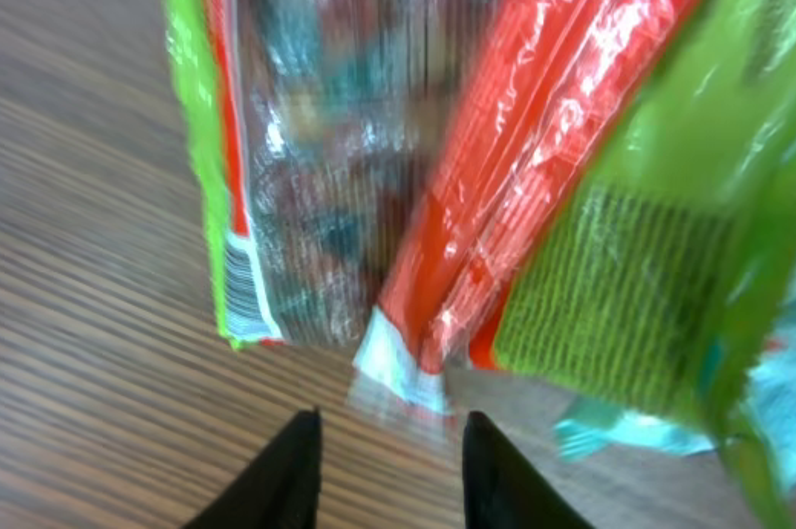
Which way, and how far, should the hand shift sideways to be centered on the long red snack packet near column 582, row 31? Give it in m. 0.032 meters to the right
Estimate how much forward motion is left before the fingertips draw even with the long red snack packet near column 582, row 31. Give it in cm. about 2.0 centimeters
